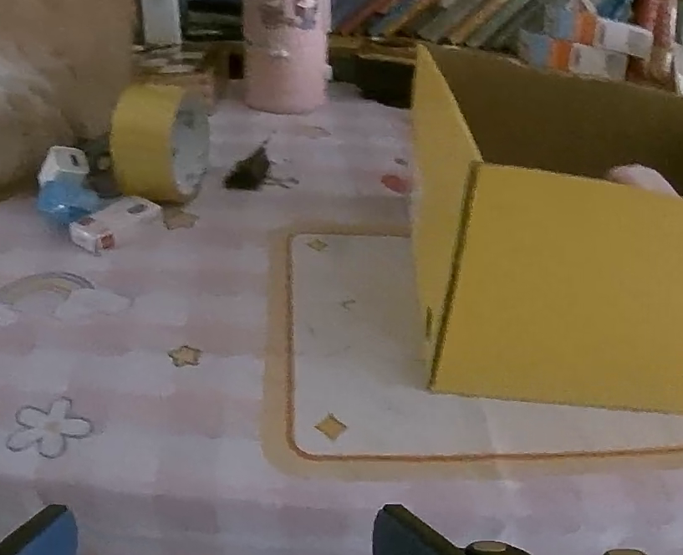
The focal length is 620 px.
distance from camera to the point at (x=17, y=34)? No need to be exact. Around 40 cm.
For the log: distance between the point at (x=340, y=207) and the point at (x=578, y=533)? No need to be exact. They're about 28 cm apart.
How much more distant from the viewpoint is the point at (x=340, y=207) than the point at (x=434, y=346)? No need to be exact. 17 cm more distance.
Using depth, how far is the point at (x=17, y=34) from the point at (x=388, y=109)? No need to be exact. Best guess: 39 cm.
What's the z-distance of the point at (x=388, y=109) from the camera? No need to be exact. Roughly 66 cm.
